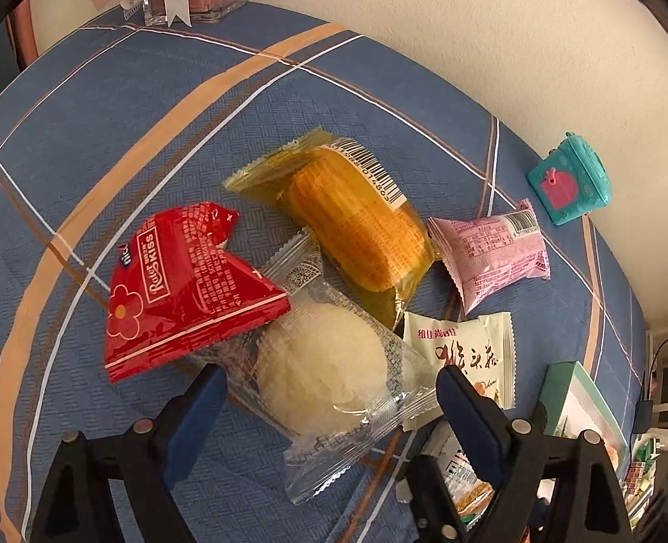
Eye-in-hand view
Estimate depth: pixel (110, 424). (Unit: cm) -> 9.2 cm
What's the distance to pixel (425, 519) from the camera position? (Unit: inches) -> 3.1 in
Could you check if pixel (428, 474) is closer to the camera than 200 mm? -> yes
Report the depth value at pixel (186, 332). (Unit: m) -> 0.085 m
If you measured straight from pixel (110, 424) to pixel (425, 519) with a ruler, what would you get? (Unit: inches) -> 6.0 in
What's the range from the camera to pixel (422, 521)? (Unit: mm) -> 79 mm
